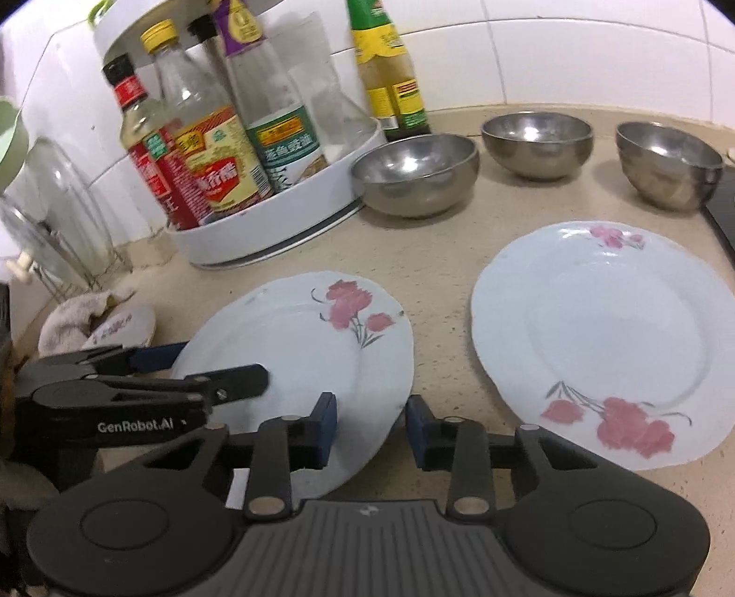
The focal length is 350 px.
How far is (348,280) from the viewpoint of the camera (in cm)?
22.2

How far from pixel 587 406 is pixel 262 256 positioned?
27.2 cm

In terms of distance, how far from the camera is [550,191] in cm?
26.1

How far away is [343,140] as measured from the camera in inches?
13.47

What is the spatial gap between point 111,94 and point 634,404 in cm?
59.1

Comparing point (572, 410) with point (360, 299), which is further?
point (360, 299)

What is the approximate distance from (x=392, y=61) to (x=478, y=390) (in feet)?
1.157

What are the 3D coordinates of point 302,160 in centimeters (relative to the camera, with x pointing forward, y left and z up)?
(28.6, 5.6, 12.1)

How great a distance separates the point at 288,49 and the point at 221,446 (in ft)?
1.152

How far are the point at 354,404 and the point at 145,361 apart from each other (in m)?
0.170

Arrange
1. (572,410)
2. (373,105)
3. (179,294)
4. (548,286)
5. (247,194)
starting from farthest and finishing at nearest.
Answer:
1. (373,105)
2. (179,294)
3. (247,194)
4. (548,286)
5. (572,410)

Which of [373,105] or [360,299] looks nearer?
[360,299]

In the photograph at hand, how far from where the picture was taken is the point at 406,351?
168mm

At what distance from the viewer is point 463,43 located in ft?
1.092

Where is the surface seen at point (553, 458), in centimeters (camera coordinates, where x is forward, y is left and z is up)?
(7.0, -4.6, -3.8)

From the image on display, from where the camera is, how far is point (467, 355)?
16.9 centimetres

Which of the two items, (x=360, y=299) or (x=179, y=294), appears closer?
(x=360, y=299)

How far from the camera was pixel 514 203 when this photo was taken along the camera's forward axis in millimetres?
261

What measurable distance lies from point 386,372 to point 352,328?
45mm

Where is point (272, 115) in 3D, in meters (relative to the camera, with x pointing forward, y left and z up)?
(0.256, 0.079, 0.154)

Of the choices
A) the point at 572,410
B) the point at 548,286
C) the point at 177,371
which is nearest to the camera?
the point at 572,410

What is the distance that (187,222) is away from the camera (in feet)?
0.963

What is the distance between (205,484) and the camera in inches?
2.30
